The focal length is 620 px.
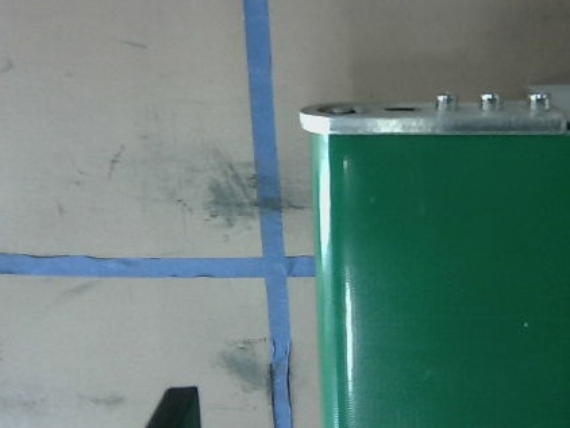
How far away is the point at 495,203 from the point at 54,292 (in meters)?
0.223

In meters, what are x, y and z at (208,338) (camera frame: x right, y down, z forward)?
(-0.037, 0.060, 0.314)

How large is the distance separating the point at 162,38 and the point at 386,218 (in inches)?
5.18

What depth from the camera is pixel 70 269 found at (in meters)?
0.315

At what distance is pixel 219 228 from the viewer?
11.54 inches

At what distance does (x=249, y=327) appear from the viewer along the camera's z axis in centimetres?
30.8

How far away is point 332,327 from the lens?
22.0 cm

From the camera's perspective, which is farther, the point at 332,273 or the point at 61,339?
the point at 61,339

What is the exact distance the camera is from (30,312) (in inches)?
12.90

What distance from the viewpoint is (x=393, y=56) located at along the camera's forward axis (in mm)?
252

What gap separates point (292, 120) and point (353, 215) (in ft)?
0.261

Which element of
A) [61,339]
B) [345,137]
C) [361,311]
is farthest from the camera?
[61,339]

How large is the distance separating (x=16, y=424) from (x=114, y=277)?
11.0cm

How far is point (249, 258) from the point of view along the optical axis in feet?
0.970

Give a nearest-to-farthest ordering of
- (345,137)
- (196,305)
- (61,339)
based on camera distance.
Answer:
(345,137), (196,305), (61,339)

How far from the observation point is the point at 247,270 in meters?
0.298

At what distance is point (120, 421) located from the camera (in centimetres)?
34.1

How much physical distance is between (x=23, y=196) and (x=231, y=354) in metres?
0.124

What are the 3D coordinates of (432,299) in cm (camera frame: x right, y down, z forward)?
(5.0, 2.9, 20.9)

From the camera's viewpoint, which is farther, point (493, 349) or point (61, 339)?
point (61, 339)

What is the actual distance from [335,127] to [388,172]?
2.2 cm

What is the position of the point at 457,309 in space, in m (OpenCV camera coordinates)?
(0.058, 0.032, 0.209)

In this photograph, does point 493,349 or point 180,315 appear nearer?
point 493,349
